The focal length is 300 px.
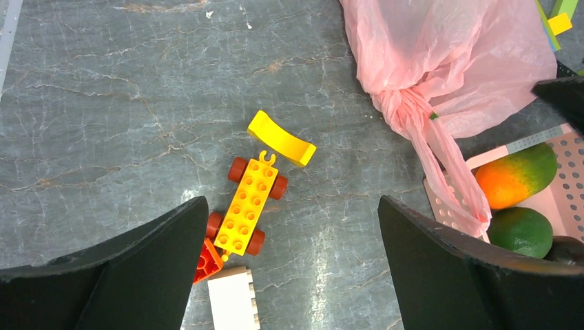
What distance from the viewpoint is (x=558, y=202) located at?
413 millimetres

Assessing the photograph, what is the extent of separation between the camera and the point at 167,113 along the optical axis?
1.065 feet

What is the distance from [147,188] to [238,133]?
0.112 meters

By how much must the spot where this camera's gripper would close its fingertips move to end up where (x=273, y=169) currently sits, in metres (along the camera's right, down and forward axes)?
(-0.023, -0.015, 0.165)

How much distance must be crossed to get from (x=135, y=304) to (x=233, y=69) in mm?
305

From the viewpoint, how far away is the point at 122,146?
312mm

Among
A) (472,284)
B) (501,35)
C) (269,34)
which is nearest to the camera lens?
(472,284)

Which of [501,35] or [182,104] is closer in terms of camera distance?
[501,35]

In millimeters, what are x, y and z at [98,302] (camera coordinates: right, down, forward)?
(-45, 31, 66)

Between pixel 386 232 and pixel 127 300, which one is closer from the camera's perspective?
pixel 127 300

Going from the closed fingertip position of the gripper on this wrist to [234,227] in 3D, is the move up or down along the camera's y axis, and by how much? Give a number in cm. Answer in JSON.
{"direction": "down", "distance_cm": 4.3}

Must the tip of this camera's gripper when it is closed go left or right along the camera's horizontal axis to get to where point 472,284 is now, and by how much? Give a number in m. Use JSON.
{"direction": "right", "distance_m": 0.044}

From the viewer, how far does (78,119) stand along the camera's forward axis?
30.6cm

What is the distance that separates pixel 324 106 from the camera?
364 mm

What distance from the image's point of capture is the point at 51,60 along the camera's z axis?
306 mm

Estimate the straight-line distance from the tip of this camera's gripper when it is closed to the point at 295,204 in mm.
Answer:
197

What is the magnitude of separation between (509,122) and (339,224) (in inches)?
11.58

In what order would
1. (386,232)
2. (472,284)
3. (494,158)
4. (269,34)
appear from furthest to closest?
(269,34) → (494,158) → (386,232) → (472,284)

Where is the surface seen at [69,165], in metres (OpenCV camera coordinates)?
(-0.231, -0.001, 0.300)

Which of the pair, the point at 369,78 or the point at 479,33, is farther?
the point at 369,78

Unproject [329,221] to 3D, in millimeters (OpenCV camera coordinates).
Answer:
(38, 65, 351)

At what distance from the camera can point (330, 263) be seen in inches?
13.62

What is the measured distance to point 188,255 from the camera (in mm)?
120

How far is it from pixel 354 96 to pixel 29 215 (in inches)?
14.53

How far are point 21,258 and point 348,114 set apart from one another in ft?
1.222

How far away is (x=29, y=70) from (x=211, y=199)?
224 millimetres

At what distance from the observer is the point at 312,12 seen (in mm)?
373
